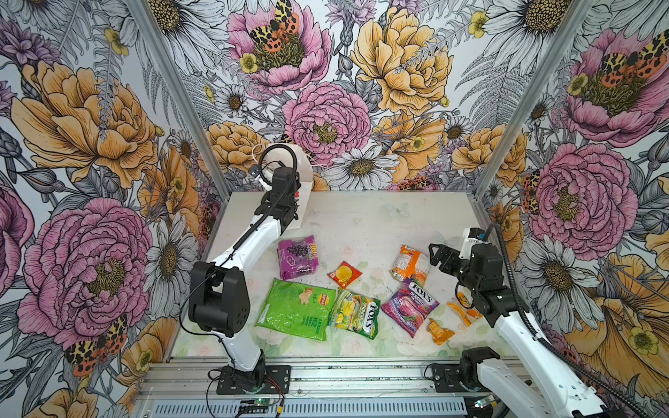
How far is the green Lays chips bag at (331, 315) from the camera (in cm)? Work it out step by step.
Endpoints: (326, 341), (336, 289)
Actual span ~ 17.1 cm
Span in the image = sqrt((336 - 326)**2 + (341 - 289)**2) = 53 px
Focal length ~ 260 px
Depth = focal length * actual span / span in the image = 260 * 17.1 / 53 = 83.9 cm
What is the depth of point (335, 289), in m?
0.928
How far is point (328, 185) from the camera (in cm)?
124.1
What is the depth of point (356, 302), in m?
0.871
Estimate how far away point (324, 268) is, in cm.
97.3
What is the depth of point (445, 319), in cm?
87.1
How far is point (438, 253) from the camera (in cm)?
72.6
